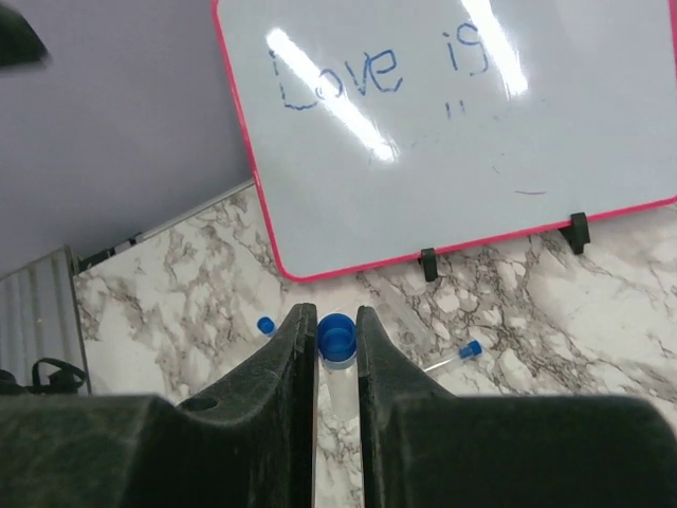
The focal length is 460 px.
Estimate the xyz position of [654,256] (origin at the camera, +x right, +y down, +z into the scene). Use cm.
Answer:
(31.1, 0.3, 43.7)

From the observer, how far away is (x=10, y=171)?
0.525 metres

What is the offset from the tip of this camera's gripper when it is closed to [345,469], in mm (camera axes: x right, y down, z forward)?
(6, 160, 232)

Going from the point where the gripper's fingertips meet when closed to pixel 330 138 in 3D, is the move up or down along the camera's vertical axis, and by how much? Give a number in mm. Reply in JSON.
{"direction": "up", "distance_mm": 134}

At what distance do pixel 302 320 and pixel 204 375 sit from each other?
37.3 cm

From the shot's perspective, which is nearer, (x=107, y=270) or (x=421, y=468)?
(x=421, y=468)

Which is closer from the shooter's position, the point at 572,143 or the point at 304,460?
the point at 304,460

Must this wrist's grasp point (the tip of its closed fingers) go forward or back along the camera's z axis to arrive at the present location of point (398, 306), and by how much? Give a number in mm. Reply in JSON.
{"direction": "forward", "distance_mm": 313}

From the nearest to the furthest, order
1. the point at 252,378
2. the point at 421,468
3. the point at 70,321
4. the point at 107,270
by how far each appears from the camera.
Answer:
the point at 421,468 → the point at 252,378 → the point at 70,321 → the point at 107,270

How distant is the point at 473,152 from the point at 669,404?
27.3 centimetres

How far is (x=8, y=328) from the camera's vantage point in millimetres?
551

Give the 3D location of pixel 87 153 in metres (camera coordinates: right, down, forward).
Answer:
(-0.296, -0.118, 0.548)

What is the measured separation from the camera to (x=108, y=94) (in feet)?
1.689

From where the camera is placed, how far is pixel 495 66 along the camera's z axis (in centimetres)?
42.7

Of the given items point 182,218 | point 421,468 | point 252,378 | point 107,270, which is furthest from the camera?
point 182,218

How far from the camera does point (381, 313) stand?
462 millimetres

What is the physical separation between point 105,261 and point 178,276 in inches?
4.46

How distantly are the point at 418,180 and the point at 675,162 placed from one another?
0.247 meters

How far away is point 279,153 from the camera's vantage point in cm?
46.1

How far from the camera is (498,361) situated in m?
0.408

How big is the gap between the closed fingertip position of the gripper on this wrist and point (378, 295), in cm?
32.9

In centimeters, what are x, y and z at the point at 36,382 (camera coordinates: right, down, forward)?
(-30.2, 12.9, 46.4)

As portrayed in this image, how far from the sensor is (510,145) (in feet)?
1.436

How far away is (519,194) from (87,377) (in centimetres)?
48.6

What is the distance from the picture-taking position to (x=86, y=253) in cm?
63.5

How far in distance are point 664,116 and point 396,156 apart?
0.256 meters
